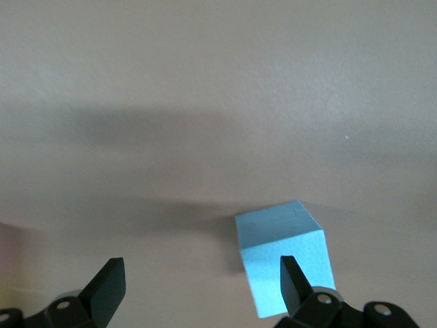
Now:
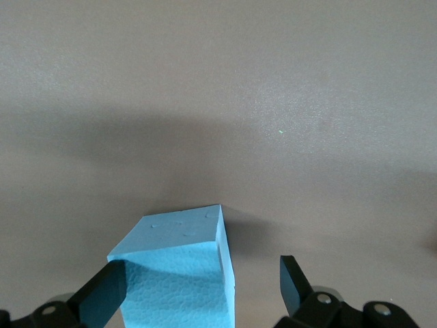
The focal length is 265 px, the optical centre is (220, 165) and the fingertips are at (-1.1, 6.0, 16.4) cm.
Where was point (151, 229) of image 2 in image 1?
[255, 226]
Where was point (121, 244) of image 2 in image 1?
[242, 240]
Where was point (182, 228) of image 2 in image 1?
[283, 222]
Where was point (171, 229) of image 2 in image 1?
[273, 224]
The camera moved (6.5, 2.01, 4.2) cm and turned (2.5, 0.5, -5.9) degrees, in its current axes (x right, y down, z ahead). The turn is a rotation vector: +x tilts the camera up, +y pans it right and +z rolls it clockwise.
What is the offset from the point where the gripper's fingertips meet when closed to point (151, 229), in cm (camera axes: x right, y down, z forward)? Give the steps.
In image 1: (255, 226)
Lens distortion: small
Corrected for the turn = (255, 226) rotated by (-2.5, -0.5, 5.9) degrees = (246, 241)
Parallax in x = 246 - 151 = 95 px
Pixels from centre = 246 - 220 = 26 px
Depth = (focal length * move right - pixels from centre * move ahead) / parallax = (265 * 6.5 - 26 * 4.2) / 95 = (1722.5 - 109.2) / 95 = 1613.3 / 95 = 17.0 cm
Right of the camera = (x - centre x) * depth / focal length = (151 - 220) * 17.0 / 265 = -4.4 cm
Down from the camera = (y - centre y) * depth / focal length = (229 - 165) * 17.0 / 265 = 4.1 cm
From the fingertips = (right, down, depth) - fingertips = (-4.4, 4.1, 17.0) - (-1.1, 6.0, 16.4) = (-3.3, -1.9, 0.6) cm
Between the fingers? maybe
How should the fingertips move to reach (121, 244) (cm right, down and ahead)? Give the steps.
In image 1: (242, 240)
Lens distortion: small
Corrected for the turn = (242, 240) rotated by (-2.5, -0.5, 5.9) degrees = (231, 254)
Parallax in x = 231 - 121 = 110 px
Pixels from centre = 231 - 220 = 11 px
Depth = (focal length * move right - pixels from centre * move ahead) / parallax = (265 * 6.5 - 11 * 4.2) / 110 = (1722.5 - 46.2) / 110 = 1676.3 / 110 = 15.2 cm
Right of the camera = (x - centre x) * depth / focal length = (121 - 220) * 15.2 / 265 = -5.7 cm
Down from the camera = (y - centre y) * depth / focal length = (244 - 165) * 15.2 / 265 = 4.5 cm
From the fingertips = (right, down, depth) - fingertips = (-5.7, 4.5, 15.2) - (-1.1, 6.0, 16.4) = (-4.6, -1.5, -1.2) cm
Between the fingers? maybe
